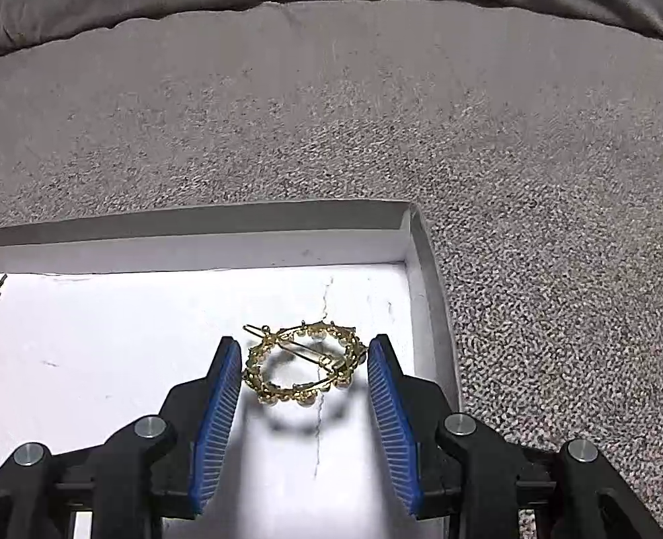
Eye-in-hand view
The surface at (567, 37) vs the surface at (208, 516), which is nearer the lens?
the surface at (208, 516)
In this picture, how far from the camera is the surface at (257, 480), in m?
about 0.126 m
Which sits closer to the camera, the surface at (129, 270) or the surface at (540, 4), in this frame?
the surface at (129, 270)
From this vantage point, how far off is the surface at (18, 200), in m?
about 0.247 m
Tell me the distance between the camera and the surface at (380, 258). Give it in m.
about 0.174 m
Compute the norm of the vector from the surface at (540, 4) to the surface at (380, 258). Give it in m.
about 0.465 m
